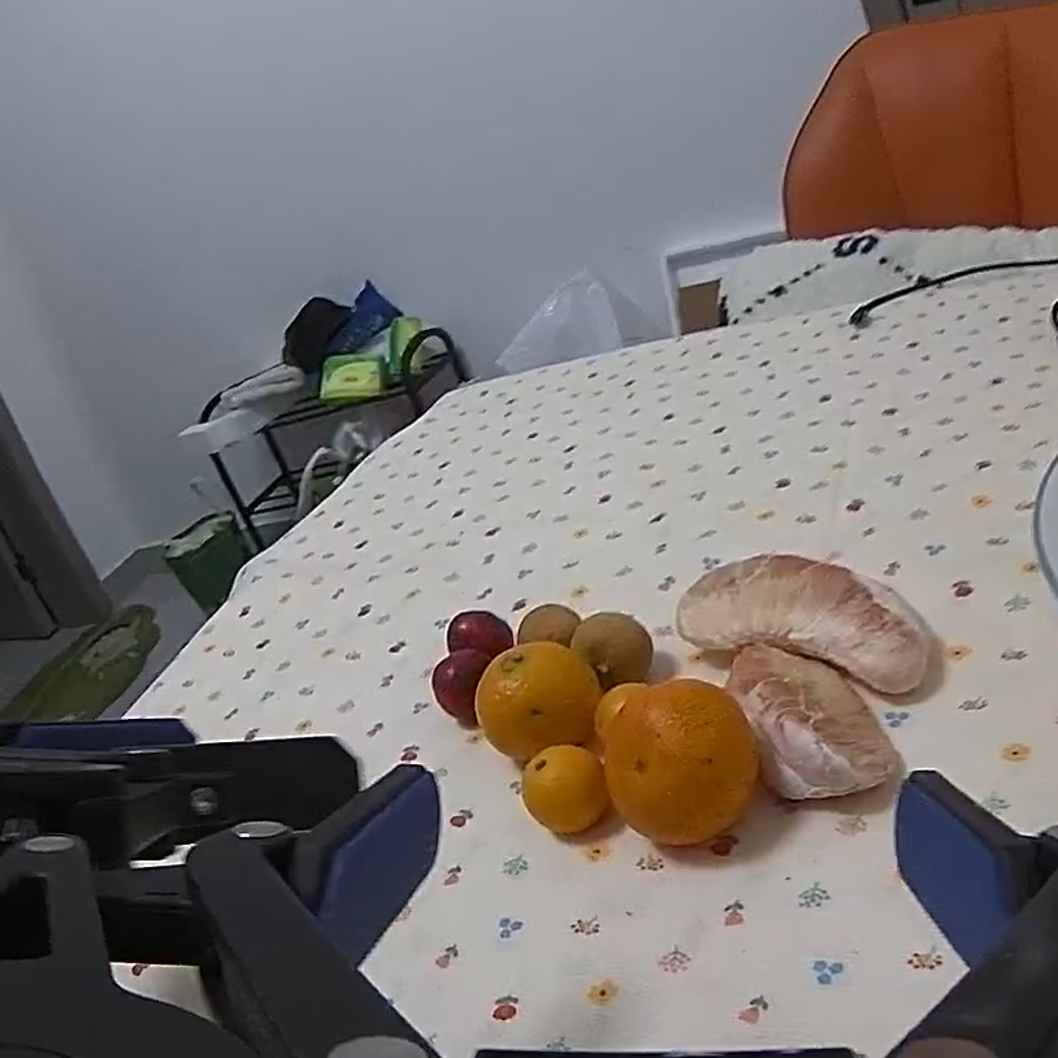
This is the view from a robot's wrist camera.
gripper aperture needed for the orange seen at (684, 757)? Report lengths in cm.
3.9 cm.
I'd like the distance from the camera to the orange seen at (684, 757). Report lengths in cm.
23.7 cm.
